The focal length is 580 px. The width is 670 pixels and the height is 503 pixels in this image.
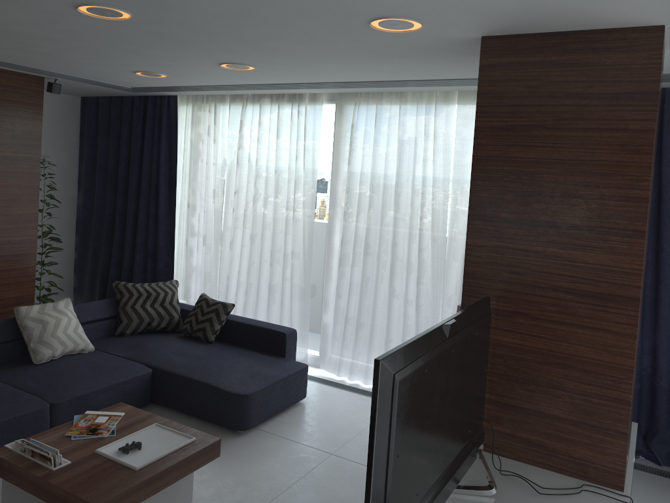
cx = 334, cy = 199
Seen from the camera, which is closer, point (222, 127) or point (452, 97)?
point (452, 97)

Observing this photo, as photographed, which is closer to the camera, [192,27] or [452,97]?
[192,27]

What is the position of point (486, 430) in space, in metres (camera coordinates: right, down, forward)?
(0.75, 1.14, 2.86)

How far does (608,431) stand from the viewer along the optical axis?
259 cm

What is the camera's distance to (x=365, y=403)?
467cm

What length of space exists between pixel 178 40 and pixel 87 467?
2.33 metres

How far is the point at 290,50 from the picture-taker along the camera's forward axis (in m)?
3.48

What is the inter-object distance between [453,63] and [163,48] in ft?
5.99

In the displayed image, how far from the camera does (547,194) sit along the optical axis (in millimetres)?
2711

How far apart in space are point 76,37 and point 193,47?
698 mm

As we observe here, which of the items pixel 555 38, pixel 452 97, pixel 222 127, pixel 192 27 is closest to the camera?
pixel 555 38

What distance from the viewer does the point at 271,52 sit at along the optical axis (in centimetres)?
358

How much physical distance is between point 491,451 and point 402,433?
4.24 ft

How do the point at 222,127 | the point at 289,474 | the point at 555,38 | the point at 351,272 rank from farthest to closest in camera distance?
the point at 222,127
the point at 351,272
the point at 289,474
the point at 555,38

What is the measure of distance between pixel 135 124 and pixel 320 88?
8.47 feet

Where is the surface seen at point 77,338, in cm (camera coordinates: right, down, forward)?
(-198, 107, 443)

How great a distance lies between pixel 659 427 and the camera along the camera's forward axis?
3.90 meters

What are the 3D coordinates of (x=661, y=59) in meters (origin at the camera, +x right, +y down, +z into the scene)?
(1.40, -0.60, 2.48)

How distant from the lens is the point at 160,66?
14.3 ft

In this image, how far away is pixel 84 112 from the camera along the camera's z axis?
689cm

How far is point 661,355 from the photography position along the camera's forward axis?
3894 millimetres

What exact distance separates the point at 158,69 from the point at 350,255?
2245 millimetres

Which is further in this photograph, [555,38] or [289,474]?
[289,474]
